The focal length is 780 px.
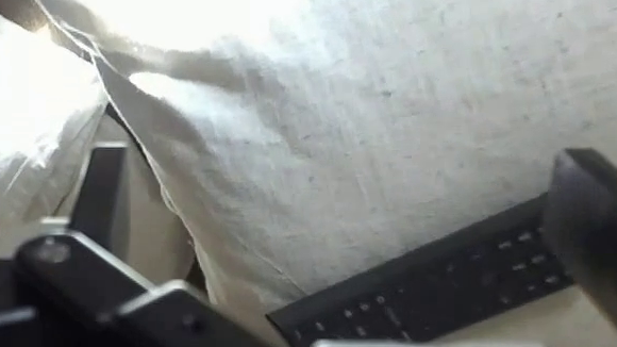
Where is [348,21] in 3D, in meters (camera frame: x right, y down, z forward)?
(0.019, -0.073, 0.379)

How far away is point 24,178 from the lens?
25.91 inches

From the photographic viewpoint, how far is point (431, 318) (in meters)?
0.407

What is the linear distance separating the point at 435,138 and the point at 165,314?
30.8 cm

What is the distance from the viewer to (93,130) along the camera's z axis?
26.35 inches

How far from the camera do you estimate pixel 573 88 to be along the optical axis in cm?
38.2

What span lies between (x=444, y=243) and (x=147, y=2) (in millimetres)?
192

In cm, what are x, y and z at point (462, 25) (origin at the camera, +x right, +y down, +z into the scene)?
(7.1, -7.0, 37.5)

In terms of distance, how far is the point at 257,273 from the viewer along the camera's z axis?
43.4 centimetres

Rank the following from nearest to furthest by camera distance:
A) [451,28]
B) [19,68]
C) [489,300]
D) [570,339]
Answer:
[451,28] → [489,300] → [570,339] → [19,68]

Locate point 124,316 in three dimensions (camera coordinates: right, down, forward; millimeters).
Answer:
(-22, 17, 93)

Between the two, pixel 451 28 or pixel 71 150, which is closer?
pixel 451 28

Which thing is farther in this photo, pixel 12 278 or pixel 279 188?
pixel 279 188

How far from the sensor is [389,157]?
0.394m

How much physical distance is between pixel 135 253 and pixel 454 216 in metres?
0.370

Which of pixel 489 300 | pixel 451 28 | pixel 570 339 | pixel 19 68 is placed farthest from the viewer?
pixel 19 68

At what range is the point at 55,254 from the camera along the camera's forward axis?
4.40 inches

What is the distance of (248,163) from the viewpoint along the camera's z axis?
0.405 m

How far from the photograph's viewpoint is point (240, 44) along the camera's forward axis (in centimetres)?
38.4

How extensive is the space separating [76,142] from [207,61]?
1.017ft

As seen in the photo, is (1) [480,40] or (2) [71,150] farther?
(2) [71,150]

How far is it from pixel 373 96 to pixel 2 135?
395mm

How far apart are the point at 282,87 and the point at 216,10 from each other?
0.051 meters
